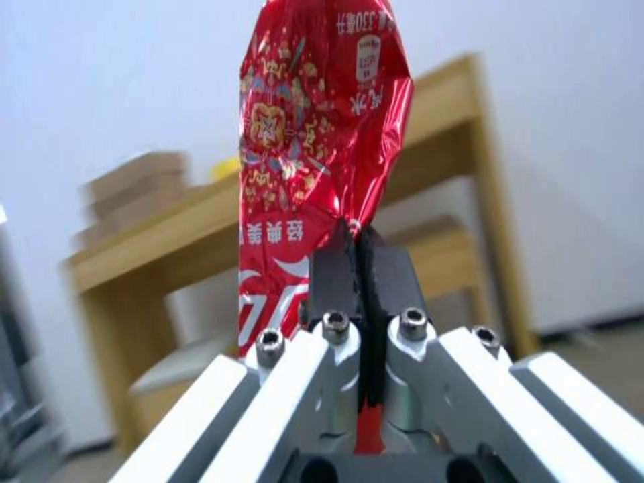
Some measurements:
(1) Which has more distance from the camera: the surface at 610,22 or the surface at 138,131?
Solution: surface at 138,131
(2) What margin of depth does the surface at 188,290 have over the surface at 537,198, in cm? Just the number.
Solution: 42.8
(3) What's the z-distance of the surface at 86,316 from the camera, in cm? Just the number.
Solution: 110.6
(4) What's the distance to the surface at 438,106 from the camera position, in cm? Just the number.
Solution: 67.3
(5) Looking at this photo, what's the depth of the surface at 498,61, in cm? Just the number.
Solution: 106.3
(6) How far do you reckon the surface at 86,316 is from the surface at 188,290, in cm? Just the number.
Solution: 44.6
